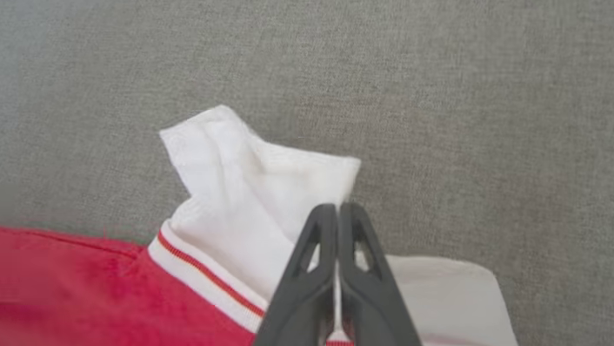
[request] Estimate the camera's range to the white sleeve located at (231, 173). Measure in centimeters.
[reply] ~16 cm
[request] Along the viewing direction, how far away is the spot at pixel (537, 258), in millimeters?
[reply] ~144 mm
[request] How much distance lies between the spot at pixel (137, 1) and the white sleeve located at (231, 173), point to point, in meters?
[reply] ~0.18 m
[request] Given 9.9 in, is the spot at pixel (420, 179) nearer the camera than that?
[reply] yep
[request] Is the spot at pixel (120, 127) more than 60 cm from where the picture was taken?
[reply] nope
